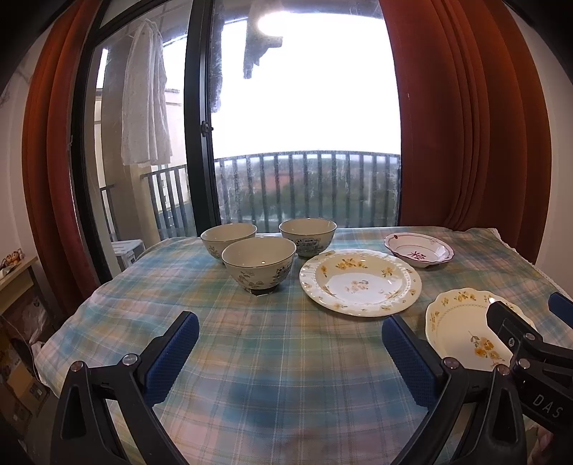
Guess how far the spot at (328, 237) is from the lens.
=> Approximately 44.2cm.
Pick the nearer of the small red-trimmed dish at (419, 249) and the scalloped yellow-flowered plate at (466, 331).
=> The scalloped yellow-flowered plate.
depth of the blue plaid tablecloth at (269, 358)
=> Approximately 24.0cm.
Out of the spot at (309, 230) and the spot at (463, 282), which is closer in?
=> The spot at (463, 282).
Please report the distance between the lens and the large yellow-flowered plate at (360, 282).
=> Approximately 37.2cm.
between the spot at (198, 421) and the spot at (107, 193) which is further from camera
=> The spot at (107, 193).
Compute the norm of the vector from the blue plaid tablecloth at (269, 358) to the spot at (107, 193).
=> Approximately 277.9cm.
